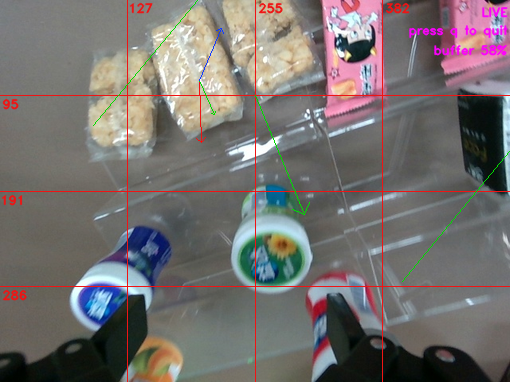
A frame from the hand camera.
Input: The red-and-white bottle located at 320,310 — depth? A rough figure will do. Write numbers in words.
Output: Twenty-one centimetres
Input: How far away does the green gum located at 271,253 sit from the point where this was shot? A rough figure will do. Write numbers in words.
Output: Twenty-one centimetres
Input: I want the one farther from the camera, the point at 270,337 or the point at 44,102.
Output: The point at 44,102
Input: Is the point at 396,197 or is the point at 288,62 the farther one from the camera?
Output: The point at 396,197
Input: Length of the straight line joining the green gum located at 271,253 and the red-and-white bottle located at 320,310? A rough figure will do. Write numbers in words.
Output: Five centimetres
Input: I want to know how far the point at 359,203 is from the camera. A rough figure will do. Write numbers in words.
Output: Thirty-seven centimetres
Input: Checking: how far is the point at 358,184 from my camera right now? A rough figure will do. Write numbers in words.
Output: Thirty-six centimetres
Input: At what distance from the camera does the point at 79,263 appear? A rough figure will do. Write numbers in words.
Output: Forty-two centimetres
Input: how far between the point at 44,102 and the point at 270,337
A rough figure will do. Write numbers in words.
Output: Thirty-five centimetres
